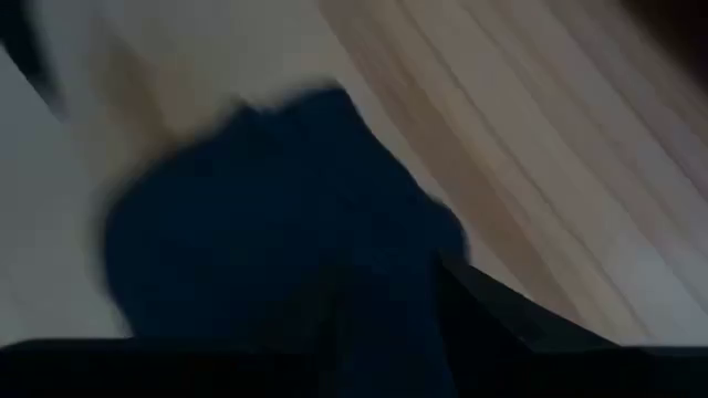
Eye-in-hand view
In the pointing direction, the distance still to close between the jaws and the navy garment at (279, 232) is 6.0 centimeters.
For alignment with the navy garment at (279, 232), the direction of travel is left.
